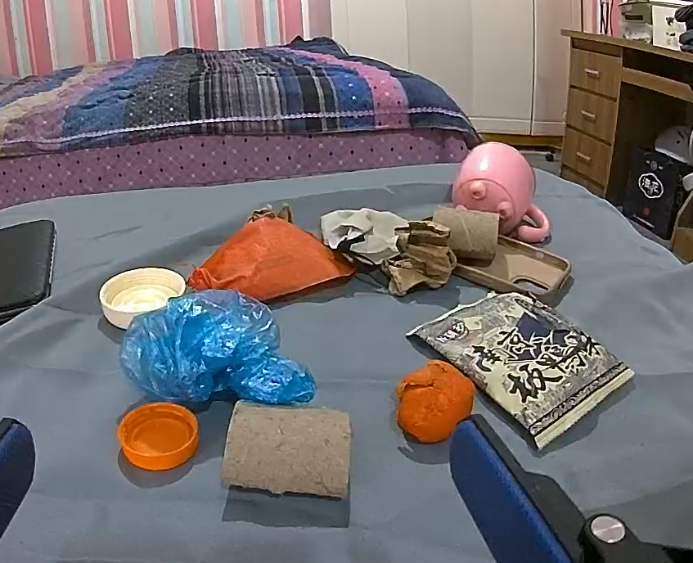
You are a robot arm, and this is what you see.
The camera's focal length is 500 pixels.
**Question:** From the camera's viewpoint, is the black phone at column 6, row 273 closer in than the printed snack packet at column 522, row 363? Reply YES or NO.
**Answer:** NO

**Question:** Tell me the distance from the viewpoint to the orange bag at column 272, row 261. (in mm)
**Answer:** ~350 mm

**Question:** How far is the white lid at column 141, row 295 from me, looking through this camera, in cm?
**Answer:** ~33.1 cm

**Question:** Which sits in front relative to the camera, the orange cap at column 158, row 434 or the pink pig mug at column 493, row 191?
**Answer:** the orange cap

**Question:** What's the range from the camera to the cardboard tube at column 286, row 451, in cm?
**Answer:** ~20.8 cm

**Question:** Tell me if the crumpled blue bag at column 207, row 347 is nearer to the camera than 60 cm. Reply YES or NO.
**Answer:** YES

